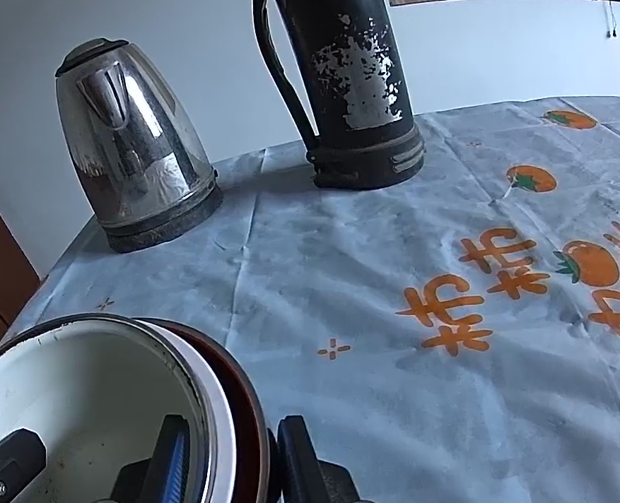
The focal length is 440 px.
- Please compare the spot at (50,450) and the spot at (470,198) and say which is nearer to the camera. Tell me briefly.
- The spot at (50,450) is closer.
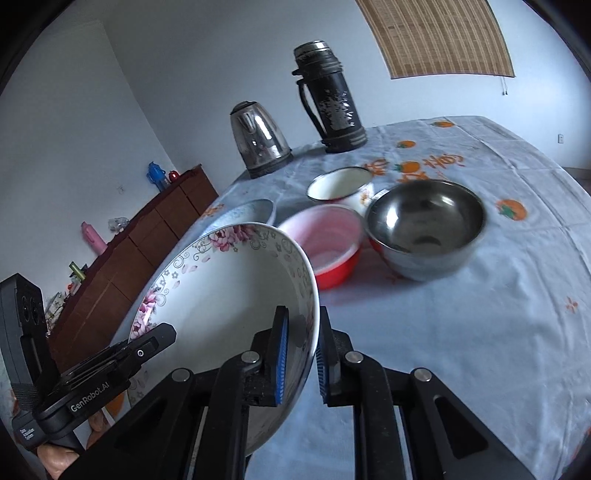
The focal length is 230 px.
- Please compare the spot at (243,267) and the spot at (266,124) and say which is nearer to the camera. Tell me briefly.
- The spot at (243,267) is closer.
